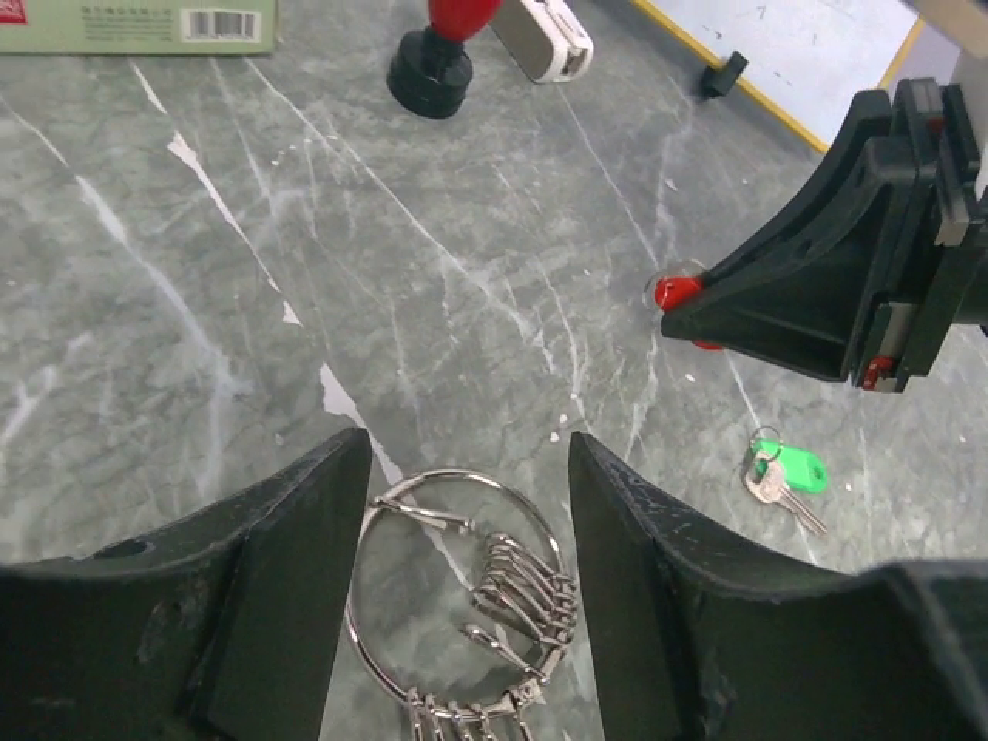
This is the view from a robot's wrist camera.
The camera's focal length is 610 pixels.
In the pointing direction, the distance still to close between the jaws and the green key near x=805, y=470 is 81 mm.
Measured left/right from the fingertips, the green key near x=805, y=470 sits 157 mm to the right.
